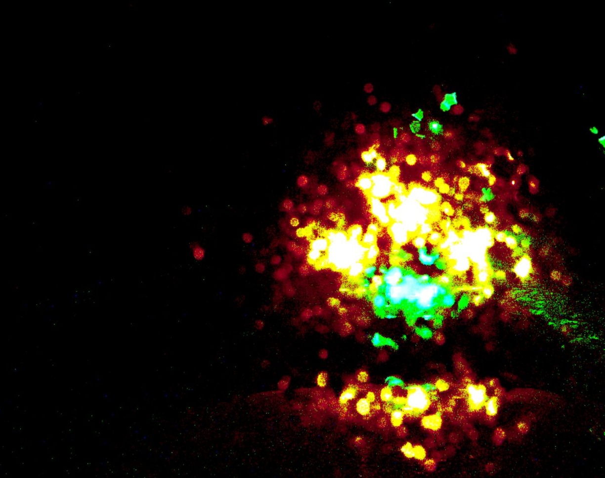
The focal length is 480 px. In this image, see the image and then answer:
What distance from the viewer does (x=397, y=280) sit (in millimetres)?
4961

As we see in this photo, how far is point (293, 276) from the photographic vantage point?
1086 cm

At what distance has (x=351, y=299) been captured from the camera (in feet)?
16.8

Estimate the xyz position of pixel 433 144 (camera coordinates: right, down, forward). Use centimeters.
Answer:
(1331, -948, 4713)

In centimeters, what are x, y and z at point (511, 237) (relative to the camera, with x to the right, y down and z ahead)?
(679, -2, 1481)

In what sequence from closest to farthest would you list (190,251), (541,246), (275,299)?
(275,299) → (541,246) → (190,251)

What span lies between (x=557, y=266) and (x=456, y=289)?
582 cm

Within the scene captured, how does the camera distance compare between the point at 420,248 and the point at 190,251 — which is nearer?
the point at 420,248

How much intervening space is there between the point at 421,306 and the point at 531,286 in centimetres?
360

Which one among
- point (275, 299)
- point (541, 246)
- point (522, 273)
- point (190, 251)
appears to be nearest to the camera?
point (275, 299)

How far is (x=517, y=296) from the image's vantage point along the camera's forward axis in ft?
22.3

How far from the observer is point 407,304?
4.89 m

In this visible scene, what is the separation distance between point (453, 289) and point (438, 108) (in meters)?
47.6

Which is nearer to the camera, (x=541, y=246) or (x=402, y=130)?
(x=541, y=246)

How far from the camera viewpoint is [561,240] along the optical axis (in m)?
9.59

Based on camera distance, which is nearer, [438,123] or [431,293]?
[431,293]

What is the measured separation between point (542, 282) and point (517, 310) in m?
1.66

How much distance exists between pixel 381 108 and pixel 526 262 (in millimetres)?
43217

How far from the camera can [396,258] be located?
4954 millimetres

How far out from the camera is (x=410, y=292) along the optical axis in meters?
4.86

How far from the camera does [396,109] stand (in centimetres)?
5074

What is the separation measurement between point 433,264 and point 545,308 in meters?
2.26

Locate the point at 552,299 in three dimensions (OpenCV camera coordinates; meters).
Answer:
(3.55, 0.88, 6.42)
